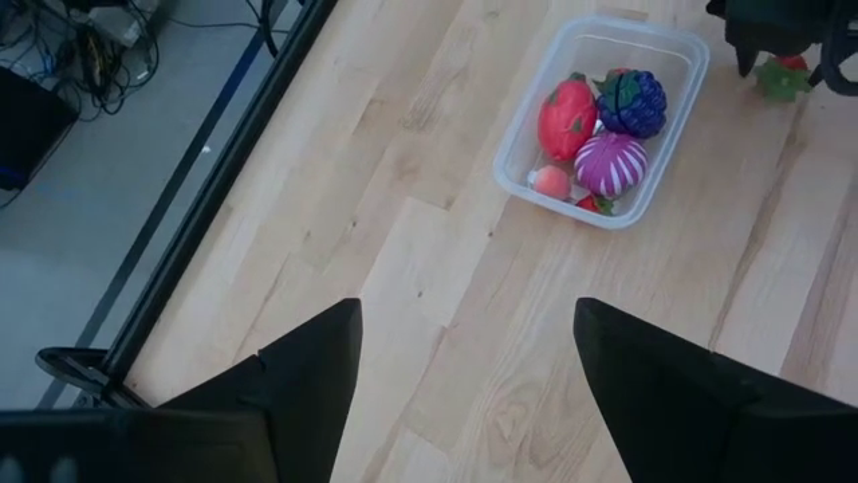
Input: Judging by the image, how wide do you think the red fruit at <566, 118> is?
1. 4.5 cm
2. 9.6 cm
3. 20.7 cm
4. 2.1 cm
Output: 1
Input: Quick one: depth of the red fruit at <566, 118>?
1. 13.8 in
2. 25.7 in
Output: 1
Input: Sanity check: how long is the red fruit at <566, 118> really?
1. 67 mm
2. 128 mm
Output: 1
